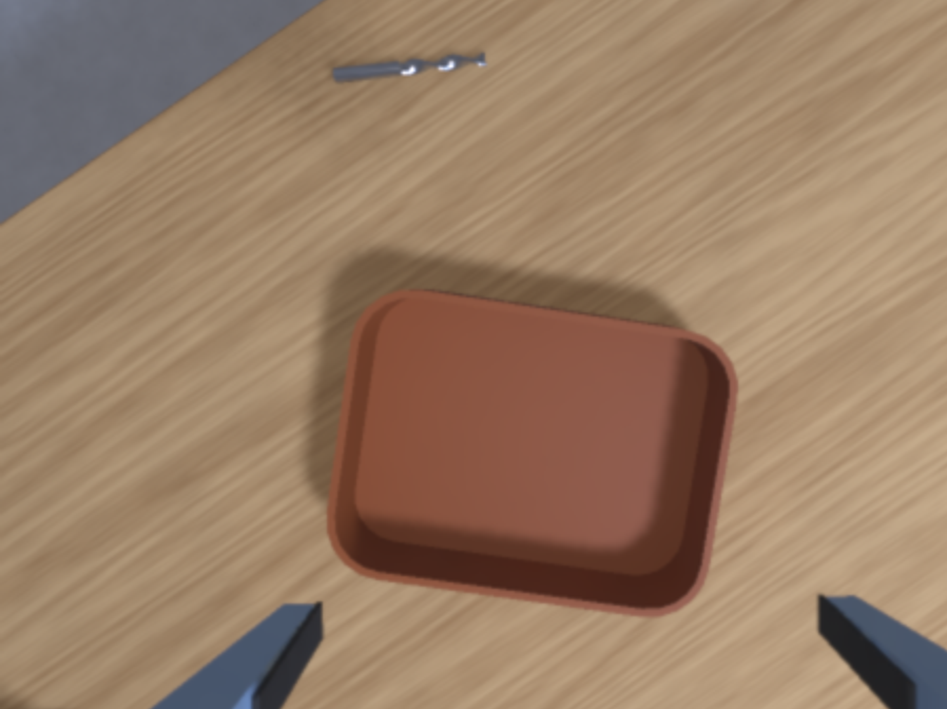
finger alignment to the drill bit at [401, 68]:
left: 8.3 centimetres; up: 20.7 centimetres
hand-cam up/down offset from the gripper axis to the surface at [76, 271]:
up: 8.5 centimetres
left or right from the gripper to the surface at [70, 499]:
left
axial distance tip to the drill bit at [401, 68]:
26.9 centimetres
